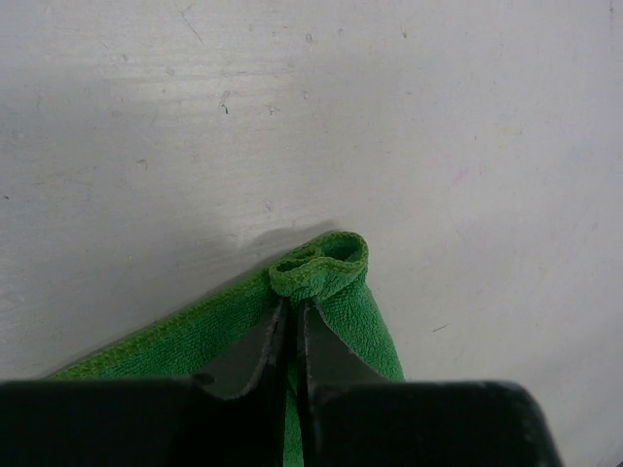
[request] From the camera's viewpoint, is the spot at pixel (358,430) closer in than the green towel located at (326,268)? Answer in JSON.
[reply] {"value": true}
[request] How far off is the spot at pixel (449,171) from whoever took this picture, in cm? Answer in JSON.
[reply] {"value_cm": 18.3}
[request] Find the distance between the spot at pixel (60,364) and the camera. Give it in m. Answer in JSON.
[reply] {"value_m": 0.121}
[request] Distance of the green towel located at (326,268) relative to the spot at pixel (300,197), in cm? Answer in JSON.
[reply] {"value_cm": 2.9}
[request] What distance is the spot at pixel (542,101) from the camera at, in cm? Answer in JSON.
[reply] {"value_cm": 20.4}
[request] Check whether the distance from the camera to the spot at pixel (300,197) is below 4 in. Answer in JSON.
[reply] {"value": false}
